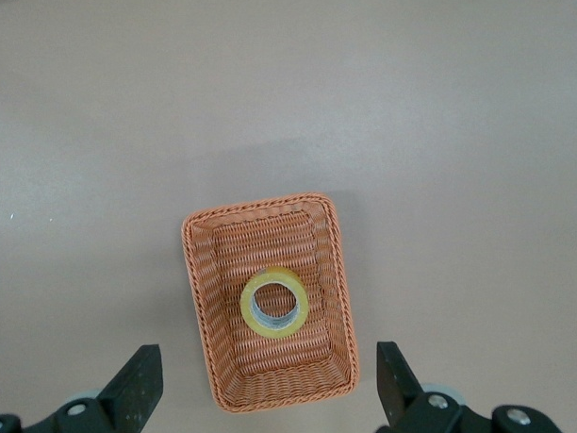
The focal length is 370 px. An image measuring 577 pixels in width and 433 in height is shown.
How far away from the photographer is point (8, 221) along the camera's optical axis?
24.89 inches

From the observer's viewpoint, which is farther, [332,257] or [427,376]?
[427,376]

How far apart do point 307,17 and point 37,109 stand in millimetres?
479

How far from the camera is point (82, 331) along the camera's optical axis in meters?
0.647

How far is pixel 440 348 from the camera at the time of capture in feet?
2.126

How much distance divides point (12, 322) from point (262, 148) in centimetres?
53.9

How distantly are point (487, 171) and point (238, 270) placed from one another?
18.29 inches

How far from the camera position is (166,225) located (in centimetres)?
63.2

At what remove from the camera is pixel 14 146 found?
62.0 cm

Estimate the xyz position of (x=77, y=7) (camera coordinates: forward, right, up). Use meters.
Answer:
(0.599, -0.346, 0.344)

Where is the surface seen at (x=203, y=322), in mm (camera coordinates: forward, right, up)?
(588, -137, -170)

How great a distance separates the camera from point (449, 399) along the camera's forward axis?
0.102 meters

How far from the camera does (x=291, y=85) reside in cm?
60.9

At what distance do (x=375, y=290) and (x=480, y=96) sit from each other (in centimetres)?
37.5

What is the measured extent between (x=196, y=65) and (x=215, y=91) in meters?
0.052

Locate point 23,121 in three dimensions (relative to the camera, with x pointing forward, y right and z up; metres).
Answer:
(0.616, -0.448, 0.161)

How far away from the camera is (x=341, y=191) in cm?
62.5

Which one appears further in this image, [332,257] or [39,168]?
[39,168]

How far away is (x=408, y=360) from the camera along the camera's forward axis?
65.0 cm

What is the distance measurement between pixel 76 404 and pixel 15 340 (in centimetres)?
71.0

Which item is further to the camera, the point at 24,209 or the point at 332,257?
the point at 24,209
